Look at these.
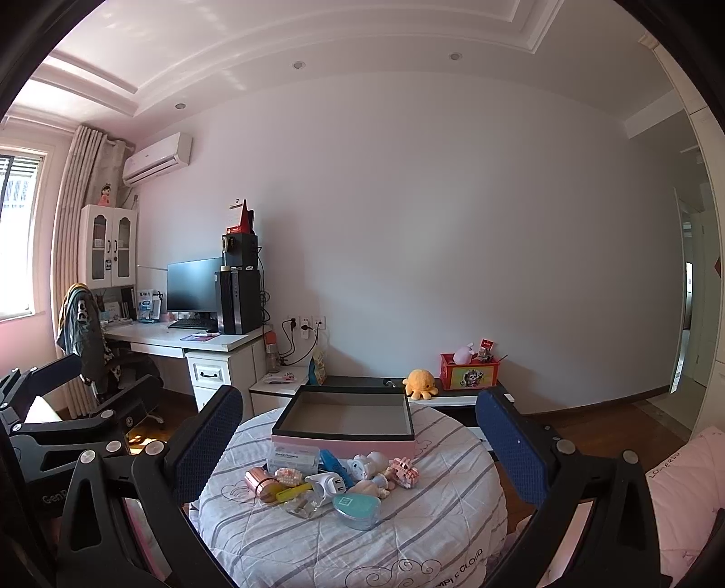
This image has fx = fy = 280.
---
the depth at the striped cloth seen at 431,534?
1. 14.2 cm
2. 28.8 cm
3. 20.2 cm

2

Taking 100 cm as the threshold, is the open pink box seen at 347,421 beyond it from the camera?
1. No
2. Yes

1

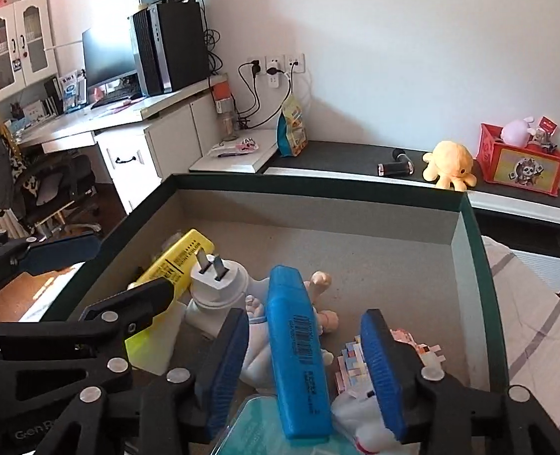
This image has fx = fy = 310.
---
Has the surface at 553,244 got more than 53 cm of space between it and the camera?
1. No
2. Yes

2

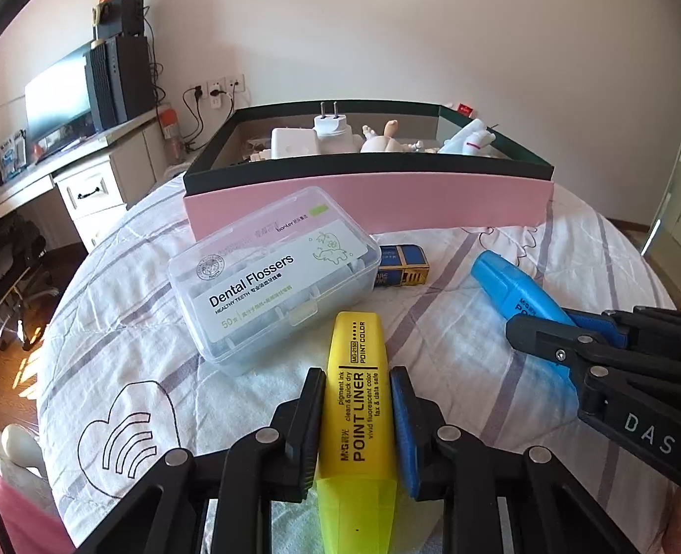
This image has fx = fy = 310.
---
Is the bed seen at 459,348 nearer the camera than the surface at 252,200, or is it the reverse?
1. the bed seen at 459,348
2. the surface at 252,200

1

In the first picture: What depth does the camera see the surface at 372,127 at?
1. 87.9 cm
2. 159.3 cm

2

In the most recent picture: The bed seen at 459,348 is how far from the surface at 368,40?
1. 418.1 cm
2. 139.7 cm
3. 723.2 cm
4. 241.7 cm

2

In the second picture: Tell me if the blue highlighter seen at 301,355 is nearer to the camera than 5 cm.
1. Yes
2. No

2

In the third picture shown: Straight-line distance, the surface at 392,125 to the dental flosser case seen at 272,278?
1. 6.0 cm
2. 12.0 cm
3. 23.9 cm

3

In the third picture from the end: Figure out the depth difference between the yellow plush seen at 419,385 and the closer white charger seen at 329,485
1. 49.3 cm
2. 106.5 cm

2

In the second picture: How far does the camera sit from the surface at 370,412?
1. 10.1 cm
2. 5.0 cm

1

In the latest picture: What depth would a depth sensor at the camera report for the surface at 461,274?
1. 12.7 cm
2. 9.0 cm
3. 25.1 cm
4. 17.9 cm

4

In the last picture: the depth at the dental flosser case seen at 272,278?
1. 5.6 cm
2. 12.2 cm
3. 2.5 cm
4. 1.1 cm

2

